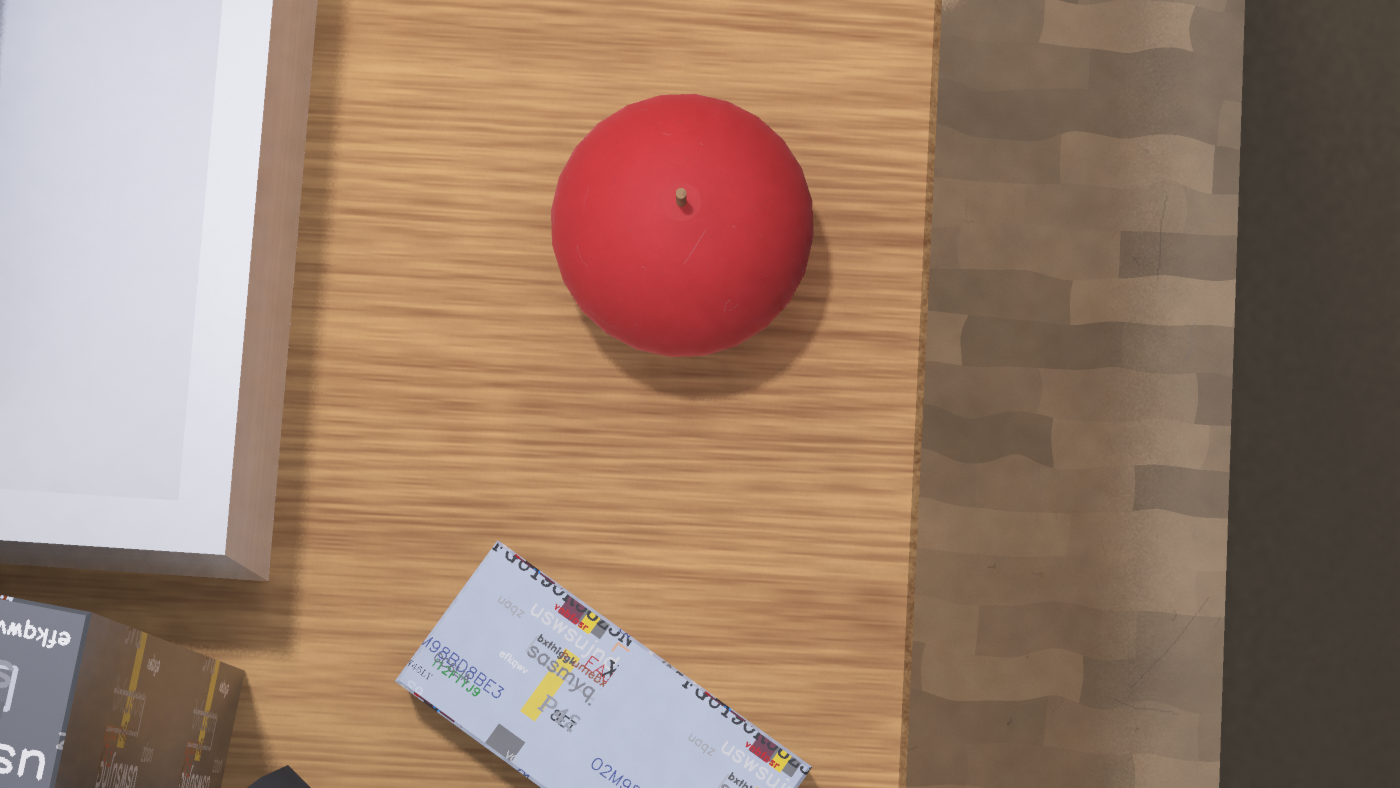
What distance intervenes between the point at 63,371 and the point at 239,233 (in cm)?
9.3

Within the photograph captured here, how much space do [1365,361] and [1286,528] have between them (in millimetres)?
182

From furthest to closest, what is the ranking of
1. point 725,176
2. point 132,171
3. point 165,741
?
1. point 132,171
2. point 725,176
3. point 165,741

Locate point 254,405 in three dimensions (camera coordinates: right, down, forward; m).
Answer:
(-0.106, 0.003, 0.777)

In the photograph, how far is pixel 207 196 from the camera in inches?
29.83

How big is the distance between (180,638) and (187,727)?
75mm

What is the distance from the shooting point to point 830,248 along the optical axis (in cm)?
83.2

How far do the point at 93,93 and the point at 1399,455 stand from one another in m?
0.605

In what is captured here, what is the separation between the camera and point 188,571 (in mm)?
805

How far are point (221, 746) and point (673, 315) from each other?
0.154 meters

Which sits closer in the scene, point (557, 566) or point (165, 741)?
point (165, 741)

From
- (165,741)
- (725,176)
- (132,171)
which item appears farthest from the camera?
(132,171)

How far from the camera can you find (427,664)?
785mm

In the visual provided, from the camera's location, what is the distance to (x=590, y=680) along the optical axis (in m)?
0.785

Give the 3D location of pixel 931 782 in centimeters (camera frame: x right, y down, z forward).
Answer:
(11.7, 19.7, 165.7)

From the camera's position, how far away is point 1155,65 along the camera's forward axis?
1.708 metres

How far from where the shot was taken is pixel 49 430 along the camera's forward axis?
32.40 inches

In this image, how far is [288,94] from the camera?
2.624 feet

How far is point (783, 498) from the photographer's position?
0.823m

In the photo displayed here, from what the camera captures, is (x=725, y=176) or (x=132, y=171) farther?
(x=132, y=171)

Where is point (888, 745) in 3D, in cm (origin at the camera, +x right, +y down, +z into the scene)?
(4.7, 8.8, 81.5)

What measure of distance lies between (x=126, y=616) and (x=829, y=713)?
17.8cm

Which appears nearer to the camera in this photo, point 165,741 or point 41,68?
point 165,741
